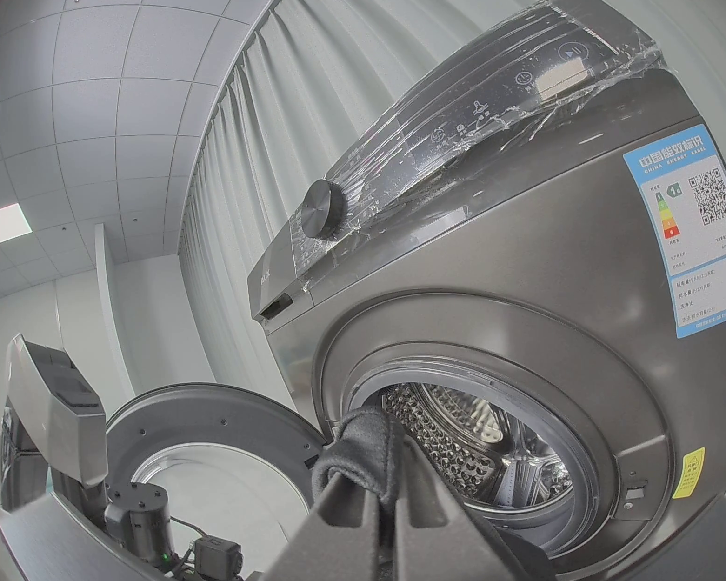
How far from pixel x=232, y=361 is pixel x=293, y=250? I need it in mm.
2599
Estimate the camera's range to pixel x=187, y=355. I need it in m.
3.223
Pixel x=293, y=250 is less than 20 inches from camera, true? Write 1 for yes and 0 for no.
1
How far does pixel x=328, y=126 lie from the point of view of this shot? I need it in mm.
909
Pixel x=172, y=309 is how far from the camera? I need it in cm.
333.4
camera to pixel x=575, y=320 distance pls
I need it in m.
0.116
